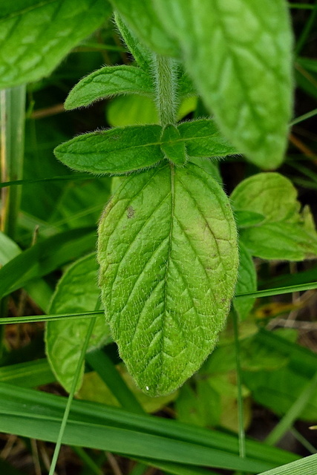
Q: 2in of clearance, enough for the young leaf near (x=167, y=272)? Write 1 for yes and 0 for no.
A: 1
Q: I want to know how far the young leaf near (x=167, y=272) is from the camera. A rough figure will do.
A: Close to 5in.
Q: what depth is the narrow green grass blade near (x=71, y=394) at
A rough figure will do.
A: Roughly 6in.
Q: Calculate the distance from the young leaf near (x=167, y=272) to the opposite leaf pair near (x=142, y=147). A rough figure will do.
A: Approximately 1in.
